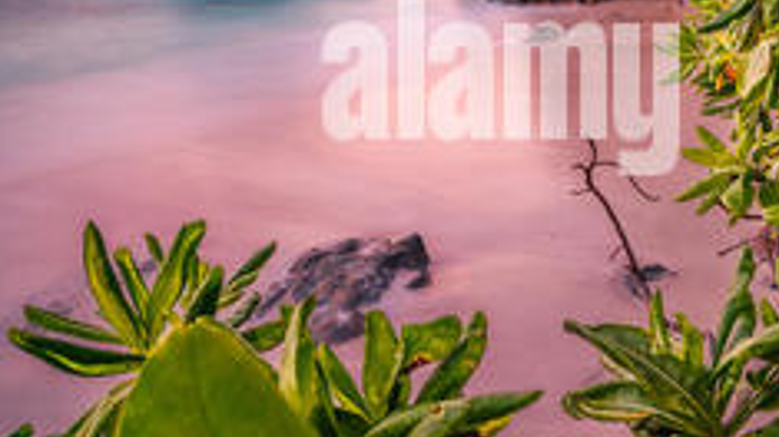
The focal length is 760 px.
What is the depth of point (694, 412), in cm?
218.2
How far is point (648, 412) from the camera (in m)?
2.20
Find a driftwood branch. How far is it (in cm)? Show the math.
Position in the image: (608, 210)
Edges: (588, 140), (648, 292)
Span in the image = sqrt((648 - 588)^2 + (292 - 140)^2) = 163 px
True span ≈ 80.8 cm
Distance = focal length * true span / span in the image = 760 * 80.8 / 163 = 376.7 cm
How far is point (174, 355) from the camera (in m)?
1.63
